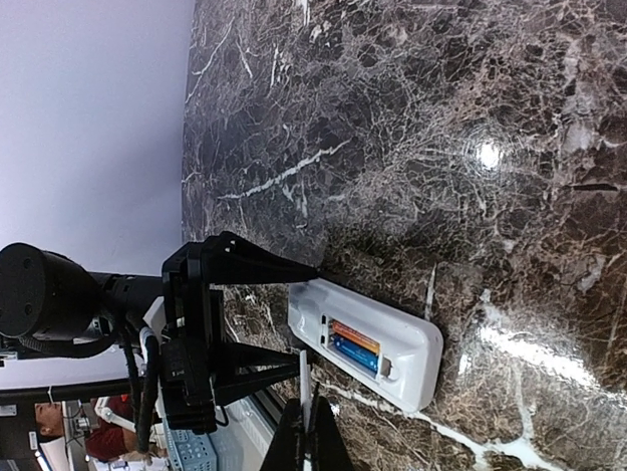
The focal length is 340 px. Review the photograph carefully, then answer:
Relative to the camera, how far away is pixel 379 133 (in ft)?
0.611

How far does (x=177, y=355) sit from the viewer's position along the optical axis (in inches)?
6.16

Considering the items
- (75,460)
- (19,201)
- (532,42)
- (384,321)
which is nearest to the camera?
(532,42)

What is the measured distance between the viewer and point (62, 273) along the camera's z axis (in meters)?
0.166

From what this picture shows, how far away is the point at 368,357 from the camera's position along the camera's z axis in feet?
0.578

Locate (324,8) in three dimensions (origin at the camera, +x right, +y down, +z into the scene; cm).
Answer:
(0.9, -16.9, 21.8)

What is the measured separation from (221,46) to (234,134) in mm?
160

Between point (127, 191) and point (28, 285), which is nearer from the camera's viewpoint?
point (28, 285)

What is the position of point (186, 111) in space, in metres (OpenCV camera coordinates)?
(-0.250, -0.243, 0.616)

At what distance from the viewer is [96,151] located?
1.945 ft

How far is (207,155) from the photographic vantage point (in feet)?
1.587

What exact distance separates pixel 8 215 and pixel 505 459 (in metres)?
0.823

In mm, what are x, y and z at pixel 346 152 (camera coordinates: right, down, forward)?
(21, -53, 212)

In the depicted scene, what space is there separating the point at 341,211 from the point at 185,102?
1.791 ft

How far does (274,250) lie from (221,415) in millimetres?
380

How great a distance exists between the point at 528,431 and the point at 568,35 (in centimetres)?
16.2

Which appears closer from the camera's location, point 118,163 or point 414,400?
point 414,400

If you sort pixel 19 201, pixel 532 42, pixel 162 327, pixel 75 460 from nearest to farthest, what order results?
pixel 532 42
pixel 162 327
pixel 19 201
pixel 75 460

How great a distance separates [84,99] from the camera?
1.833 ft

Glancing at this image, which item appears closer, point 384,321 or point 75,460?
point 384,321

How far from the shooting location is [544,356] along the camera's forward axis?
0.111m

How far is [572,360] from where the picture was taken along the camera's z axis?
100 millimetres

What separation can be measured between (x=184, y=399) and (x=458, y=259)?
0.141m
